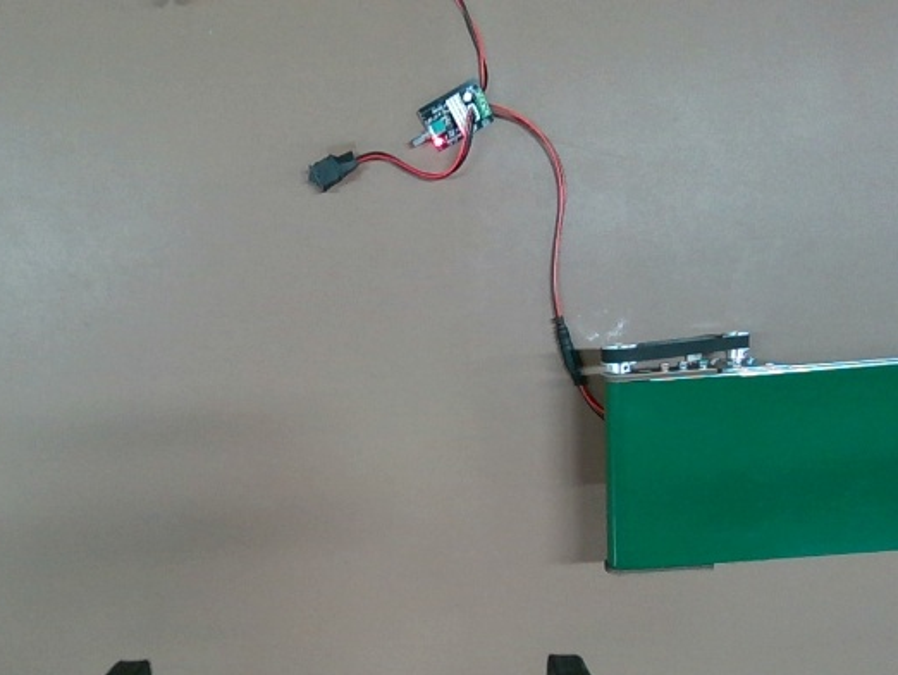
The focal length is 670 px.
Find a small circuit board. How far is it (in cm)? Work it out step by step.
Location: (446, 116)
Opposite edges: (412, 140), (486, 98)
Size in the image = sqrt((486 - 412)^2 + (140 - 98)^2) = 85 px
True size: about 6.3 cm
Distance from the camera = focal length * true size / size in the image = 670 * 6.3 / 85 = 49.7 cm
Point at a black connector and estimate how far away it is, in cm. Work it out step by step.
Location: (331, 171)
Opposite edges: (312, 182), (351, 154)
Size in the image = sqrt((351 - 312)^2 + (182 - 154)^2) = 48 px
True size: about 3.8 cm
Distance from the camera = focal length * true size / size in the image = 670 * 3.8 / 48 = 53.0 cm
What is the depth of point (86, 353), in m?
0.562
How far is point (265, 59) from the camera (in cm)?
51.4
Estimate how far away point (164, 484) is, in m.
0.585
